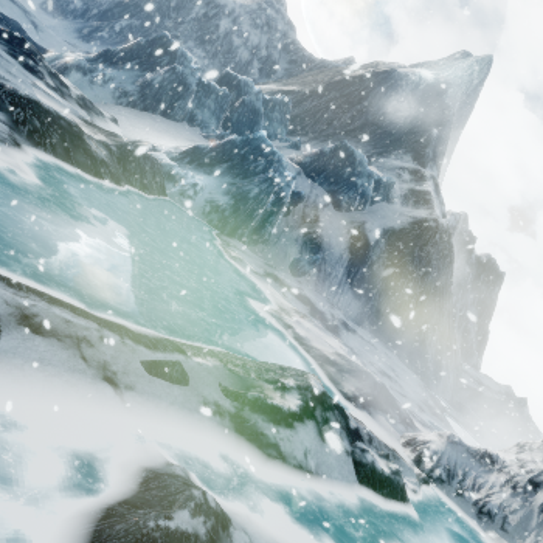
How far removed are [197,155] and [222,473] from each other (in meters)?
25.4

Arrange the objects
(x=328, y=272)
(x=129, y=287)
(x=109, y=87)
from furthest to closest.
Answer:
(x=109, y=87) > (x=328, y=272) > (x=129, y=287)

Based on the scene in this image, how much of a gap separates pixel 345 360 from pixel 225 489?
435 inches

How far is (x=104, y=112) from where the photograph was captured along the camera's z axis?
33499 millimetres

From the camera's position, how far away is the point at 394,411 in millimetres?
16079

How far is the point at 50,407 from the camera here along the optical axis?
589cm

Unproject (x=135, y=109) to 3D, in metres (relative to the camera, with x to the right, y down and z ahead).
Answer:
(-9.00, -11.20, 37.86)

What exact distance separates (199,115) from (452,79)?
1328 inches

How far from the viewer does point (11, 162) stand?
13.0 meters

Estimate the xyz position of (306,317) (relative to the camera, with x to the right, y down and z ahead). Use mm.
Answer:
(1582, 1935, 20782)

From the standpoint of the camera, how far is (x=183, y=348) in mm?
9222

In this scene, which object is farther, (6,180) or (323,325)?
(323,325)

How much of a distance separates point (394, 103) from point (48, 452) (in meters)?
55.5

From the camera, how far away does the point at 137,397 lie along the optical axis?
6.96 metres

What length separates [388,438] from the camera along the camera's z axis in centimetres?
1398

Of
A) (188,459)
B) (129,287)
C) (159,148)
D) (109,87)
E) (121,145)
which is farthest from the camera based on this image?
(109,87)

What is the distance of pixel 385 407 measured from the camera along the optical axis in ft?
51.7

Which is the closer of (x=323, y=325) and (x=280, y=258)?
(x=323, y=325)

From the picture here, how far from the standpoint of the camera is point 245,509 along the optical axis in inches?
253

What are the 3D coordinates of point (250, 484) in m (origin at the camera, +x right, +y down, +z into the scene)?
(-0.26, 3.09, 7.17)

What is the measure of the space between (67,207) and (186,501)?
10174 millimetres

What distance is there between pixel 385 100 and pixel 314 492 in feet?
172

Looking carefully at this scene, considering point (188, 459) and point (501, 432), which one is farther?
point (501, 432)
